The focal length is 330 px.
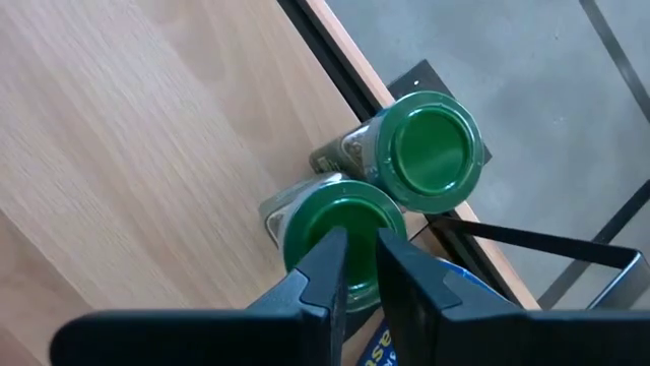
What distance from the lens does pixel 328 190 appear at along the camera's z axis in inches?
4.28

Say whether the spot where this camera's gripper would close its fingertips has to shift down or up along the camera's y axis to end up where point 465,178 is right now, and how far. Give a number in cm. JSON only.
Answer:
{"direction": "up", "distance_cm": 2.1}

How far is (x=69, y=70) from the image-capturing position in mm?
180

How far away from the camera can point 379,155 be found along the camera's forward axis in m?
0.111

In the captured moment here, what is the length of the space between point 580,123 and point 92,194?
66.03 inches

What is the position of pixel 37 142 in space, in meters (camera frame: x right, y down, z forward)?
(-0.159, -0.023, 0.176)

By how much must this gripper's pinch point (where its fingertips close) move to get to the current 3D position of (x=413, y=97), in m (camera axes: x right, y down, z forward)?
(0.018, -0.049, 0.004)

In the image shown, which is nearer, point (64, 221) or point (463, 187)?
point (463, 187)

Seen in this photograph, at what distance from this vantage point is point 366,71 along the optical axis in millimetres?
245

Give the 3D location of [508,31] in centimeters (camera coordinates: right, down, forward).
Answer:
(68.6, -59.5, 126.3)

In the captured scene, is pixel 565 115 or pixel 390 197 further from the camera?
pixel 565 115

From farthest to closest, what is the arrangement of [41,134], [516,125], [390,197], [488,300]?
[516,125] > [41,134] > [390,197] > [488,300]

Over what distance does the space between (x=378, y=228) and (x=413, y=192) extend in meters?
0.020

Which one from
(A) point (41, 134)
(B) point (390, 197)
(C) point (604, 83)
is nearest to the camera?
(B) point (390, 197)

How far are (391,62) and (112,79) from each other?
1.070 meters

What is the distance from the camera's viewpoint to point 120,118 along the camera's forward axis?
0.186 meters

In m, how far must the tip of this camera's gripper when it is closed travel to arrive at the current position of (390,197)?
0.019

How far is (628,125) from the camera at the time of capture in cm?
142.2

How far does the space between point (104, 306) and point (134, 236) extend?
0.138 ft

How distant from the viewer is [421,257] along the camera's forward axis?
0.264 ft

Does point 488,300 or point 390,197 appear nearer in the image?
point 488,300

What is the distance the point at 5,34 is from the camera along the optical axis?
173 millimetres

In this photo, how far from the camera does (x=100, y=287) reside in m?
0.184

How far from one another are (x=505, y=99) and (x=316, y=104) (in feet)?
4.203

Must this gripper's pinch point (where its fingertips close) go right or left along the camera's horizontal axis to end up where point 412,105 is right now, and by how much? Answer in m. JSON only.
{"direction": "right", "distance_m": 0.018}

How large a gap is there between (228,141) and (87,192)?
0.081 meters

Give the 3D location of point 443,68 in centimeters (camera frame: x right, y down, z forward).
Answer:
(40.8, -42.1, 119.0)
